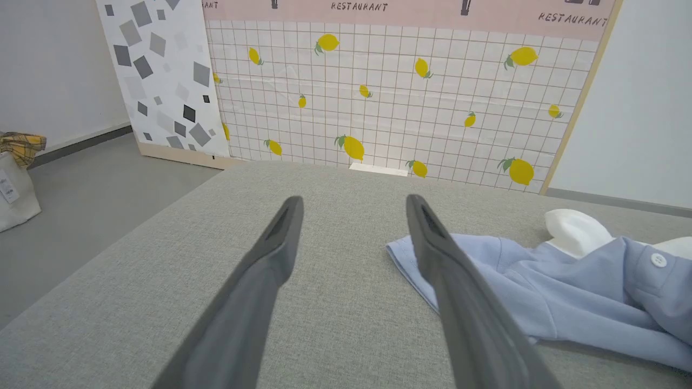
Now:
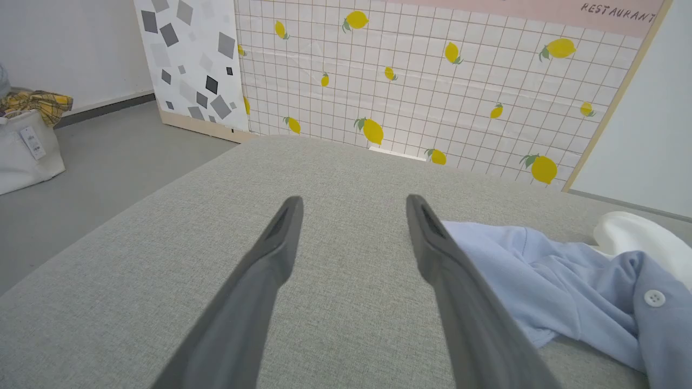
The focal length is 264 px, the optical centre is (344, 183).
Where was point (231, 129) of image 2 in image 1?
[212, 156]
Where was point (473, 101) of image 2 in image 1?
[447, 112]
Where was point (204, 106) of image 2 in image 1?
[183, 135]
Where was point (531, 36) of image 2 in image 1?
[494, 47]
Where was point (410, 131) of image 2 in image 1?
[390, 145]
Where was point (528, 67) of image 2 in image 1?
[495, 76]
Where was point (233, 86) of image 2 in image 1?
[211, 113]
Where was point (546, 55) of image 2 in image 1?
[510, 63]
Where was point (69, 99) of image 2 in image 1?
[42, 139]
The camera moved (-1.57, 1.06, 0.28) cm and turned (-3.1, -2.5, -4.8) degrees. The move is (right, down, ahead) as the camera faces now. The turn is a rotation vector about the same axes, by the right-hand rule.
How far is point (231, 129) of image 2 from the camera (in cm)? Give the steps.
Same point in image 1: (212, 156)
Lens distortion: small
Corrected for the turn = (212, 156) rotated by (3.1, 2.5, 4.8) degrees = (228, 132)
Disparity in x = 228 - 231 = -3 px, too small to triangulate
Estimated depth: about 122.6 cm
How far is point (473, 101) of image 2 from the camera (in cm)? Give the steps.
Same point in image 1: (447, 112)
Lens distortion: small
Corrected for the turn = (447, 112) rotated by (3.1, 2.5, 4.8) degrees = (469, 105)
Disparity in x = 469 - 473 = -4 px, too small to triangulate
Estimated depth: about 82.9 cm
